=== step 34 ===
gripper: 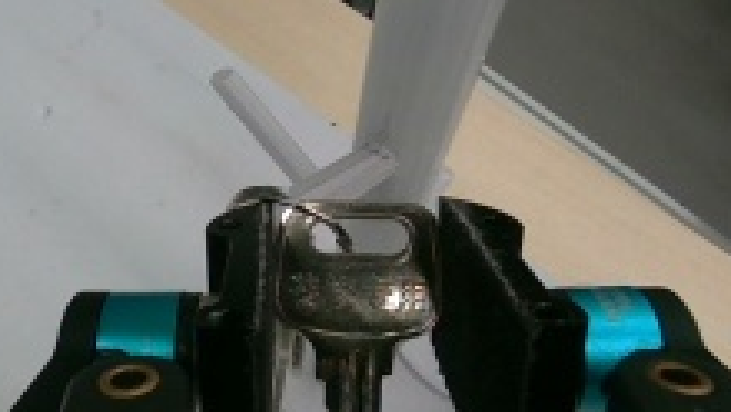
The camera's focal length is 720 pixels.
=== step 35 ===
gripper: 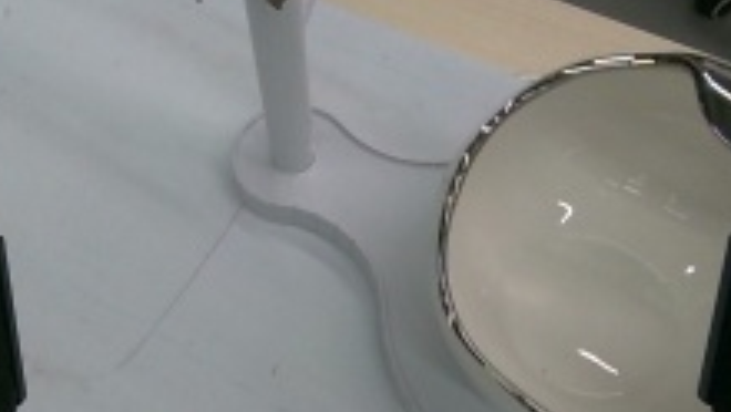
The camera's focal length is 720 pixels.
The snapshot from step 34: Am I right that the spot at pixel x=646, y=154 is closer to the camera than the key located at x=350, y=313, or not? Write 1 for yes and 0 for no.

0

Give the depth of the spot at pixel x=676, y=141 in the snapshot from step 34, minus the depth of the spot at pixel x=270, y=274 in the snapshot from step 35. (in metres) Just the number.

0.891

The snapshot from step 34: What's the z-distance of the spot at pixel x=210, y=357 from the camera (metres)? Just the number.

0.074

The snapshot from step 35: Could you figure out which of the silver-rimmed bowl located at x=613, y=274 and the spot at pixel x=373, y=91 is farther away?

spot at pixel x=373, y=91

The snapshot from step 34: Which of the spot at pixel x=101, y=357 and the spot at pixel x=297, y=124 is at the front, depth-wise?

spot at pixel x=101, y=357

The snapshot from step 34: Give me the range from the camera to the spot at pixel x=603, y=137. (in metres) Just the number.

1.201

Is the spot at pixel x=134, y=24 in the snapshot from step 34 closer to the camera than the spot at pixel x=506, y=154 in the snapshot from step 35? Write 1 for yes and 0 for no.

0

